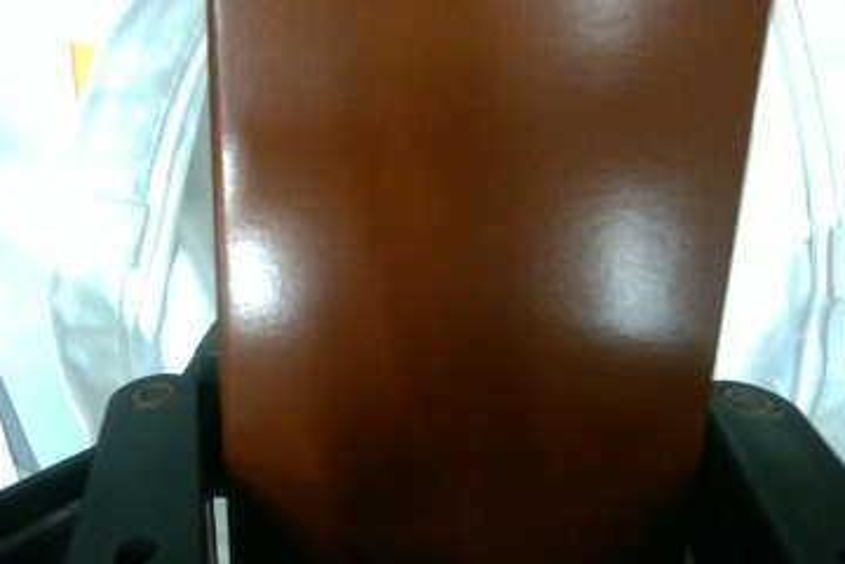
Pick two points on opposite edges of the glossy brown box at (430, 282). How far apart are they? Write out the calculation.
Physical size ≈ 6.1 cm
Opposite edges: (219, 282), (726, 282)
Apparent size = 726 − 219 = 507 px
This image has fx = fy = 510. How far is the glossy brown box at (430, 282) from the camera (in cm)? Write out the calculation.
Distance from the camera = focal length × physical size / apparent size = 510 × 6.1 / 507 = 6.1 cm
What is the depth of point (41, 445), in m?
0.235
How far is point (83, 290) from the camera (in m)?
0.172
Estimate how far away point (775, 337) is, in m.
0.190
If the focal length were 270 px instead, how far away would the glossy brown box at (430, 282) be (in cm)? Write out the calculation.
Distance from the camera = focal length × physical size / apparent size = 270 × 6.1 / 507 = 3.2 cm
